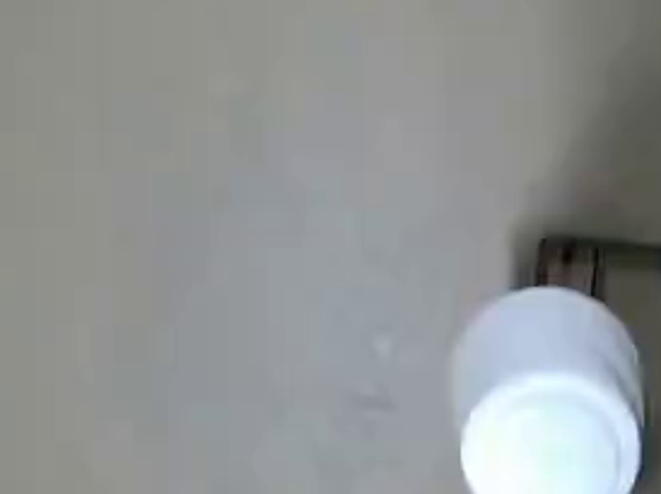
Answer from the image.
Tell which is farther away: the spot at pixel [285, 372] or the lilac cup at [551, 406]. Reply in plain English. The spot at pixel [285, 372] is the farther one.
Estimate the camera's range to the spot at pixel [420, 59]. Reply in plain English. It's about 43.4 centimetres away.
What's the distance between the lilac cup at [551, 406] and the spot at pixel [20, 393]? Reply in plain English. It's about 33.1 centimetres.
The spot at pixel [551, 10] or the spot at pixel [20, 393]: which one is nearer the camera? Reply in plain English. Going with the spot at pixel [551, 10].
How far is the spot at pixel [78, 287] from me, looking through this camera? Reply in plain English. Approximately 49.2 centimetres.
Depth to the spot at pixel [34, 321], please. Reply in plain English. Close to 50.1 centimetres.
